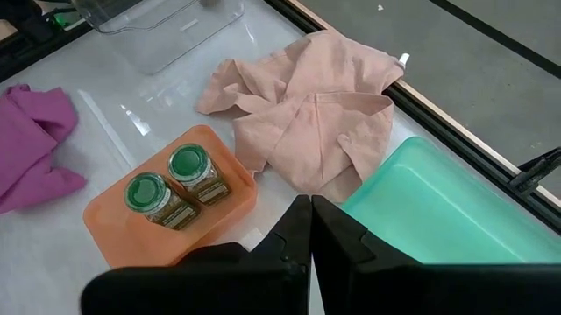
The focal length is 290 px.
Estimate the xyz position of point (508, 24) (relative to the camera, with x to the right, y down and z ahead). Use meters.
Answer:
(1.258, -0.759, 1.588)

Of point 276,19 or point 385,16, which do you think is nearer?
point 276,19

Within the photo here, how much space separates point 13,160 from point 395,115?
553mm

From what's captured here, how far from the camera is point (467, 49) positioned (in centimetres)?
154.1

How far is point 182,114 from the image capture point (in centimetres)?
46.5

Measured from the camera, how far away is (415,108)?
423 mm

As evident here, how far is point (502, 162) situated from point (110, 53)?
2.197 feet

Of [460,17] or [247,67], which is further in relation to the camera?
[460,17]

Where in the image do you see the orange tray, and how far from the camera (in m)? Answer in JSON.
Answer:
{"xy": [105, 232], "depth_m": 0.347}

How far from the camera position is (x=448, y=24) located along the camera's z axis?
63.72 inches

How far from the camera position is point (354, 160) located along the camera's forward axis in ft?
1.24

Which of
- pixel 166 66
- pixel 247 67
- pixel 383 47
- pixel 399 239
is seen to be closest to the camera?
pixel 399 239

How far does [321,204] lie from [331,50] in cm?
42.3

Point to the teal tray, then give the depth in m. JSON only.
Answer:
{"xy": [438, 218], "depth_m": 0.370}

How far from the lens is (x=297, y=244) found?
0.07 m

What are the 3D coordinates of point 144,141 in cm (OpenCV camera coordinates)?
(-22.4, -2.9, 45.0)

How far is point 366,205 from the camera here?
380 millimetres

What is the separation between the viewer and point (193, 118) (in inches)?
18.11

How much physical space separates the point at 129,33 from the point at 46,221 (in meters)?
0.30
